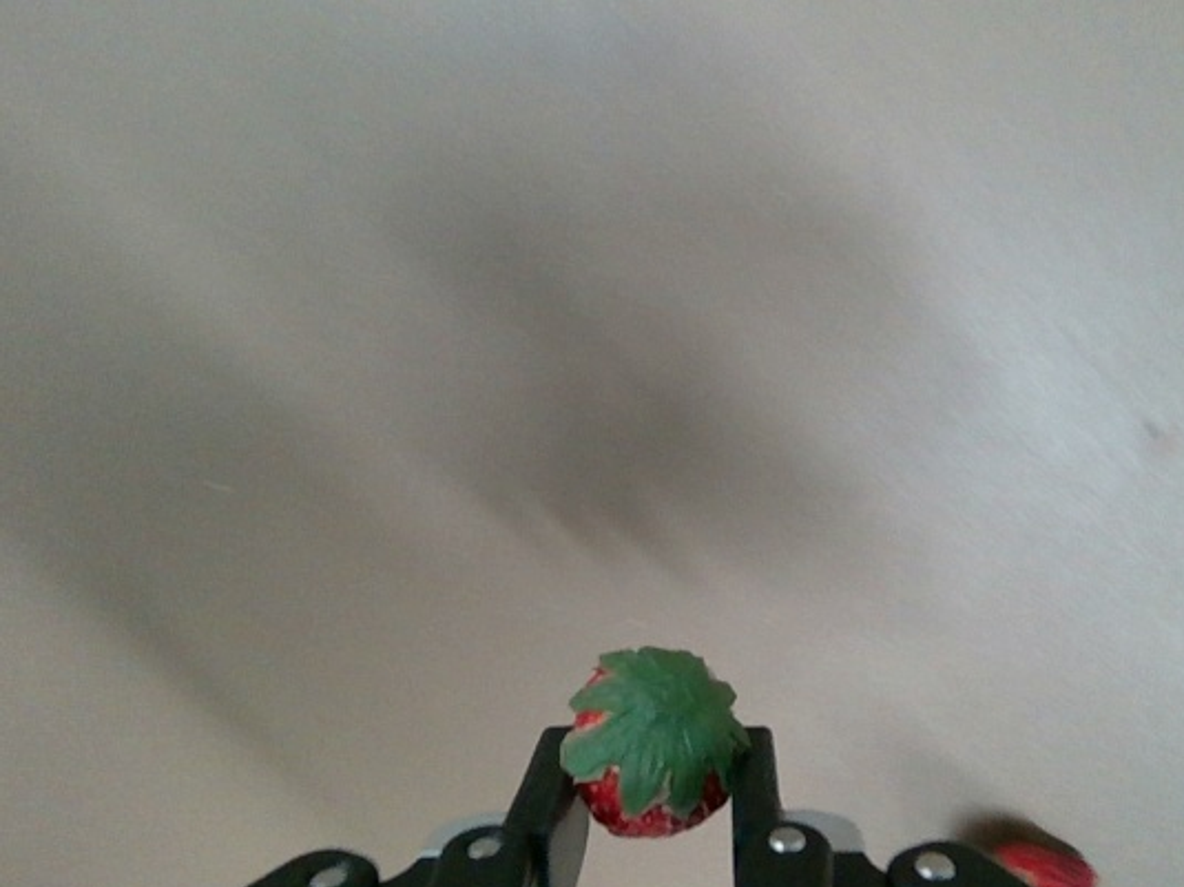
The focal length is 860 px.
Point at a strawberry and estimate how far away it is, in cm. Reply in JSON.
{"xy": [651, 746], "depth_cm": 13.6}
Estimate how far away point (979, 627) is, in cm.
24.2
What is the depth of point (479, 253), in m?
0.242
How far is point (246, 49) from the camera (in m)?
0.240
